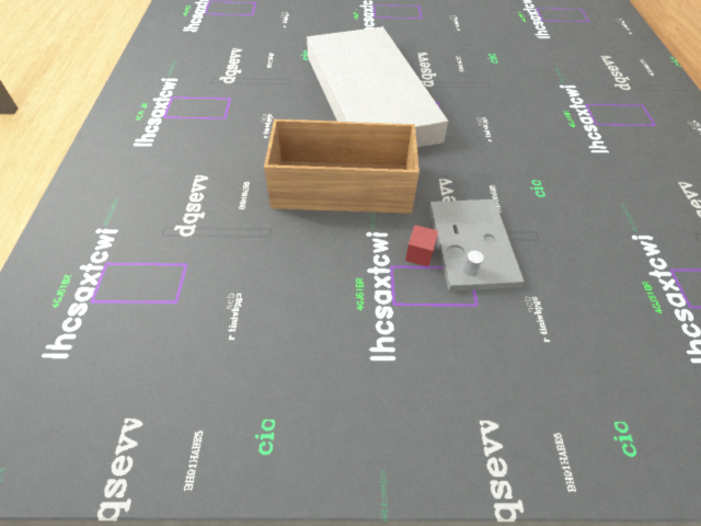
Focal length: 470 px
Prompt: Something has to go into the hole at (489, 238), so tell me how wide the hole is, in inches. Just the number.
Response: 0.5

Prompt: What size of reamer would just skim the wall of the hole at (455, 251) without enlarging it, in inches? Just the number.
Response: 0.8

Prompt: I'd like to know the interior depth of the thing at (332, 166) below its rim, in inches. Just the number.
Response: 2.4

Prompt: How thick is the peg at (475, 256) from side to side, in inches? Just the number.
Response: 0.6

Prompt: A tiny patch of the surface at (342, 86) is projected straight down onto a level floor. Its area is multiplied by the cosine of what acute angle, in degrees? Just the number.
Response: 0

